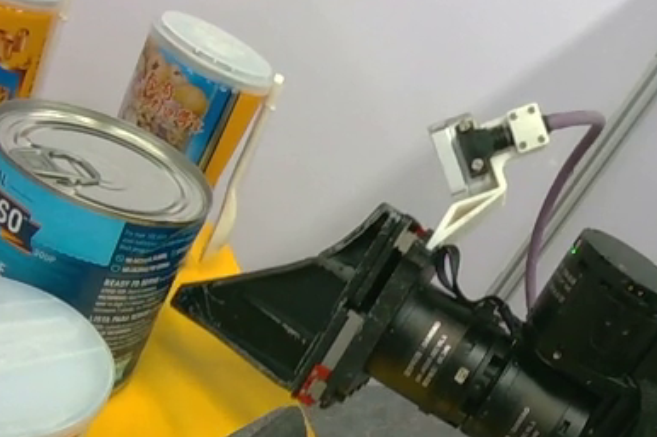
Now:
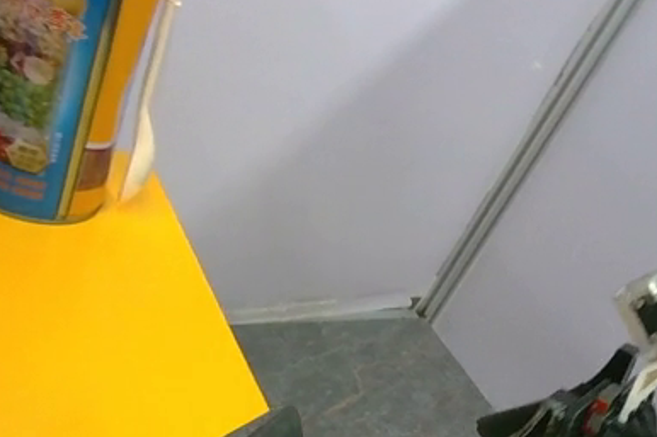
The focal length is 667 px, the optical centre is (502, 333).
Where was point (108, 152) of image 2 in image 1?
[200, 220]
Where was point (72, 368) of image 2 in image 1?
[163, 392]
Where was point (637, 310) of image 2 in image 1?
moved
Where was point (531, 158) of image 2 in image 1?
[542, 245]
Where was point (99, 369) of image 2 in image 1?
[184, 395]
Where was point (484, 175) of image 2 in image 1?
[498, 258]
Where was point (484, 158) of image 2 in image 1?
[499, 242]
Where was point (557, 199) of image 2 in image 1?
hidden
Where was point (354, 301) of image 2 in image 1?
hidden
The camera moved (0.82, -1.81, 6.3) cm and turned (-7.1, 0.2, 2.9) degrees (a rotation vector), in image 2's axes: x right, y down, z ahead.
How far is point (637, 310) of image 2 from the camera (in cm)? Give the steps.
Same point in image 1: it moved, so can't triangulate
Estimated depth ~ 32.5 cm
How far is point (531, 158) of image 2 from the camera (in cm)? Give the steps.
Same point in image 1: (542, 245)
Lens distortion: small
Corrected for the turn = (542, 245) rotated by (7.1, -0.2, -2.9) degrees = (534, 157)
Parallax in x = 534 - 531 = 3 px, too small to triangulate
Estimated depth ~ 101.1 cm
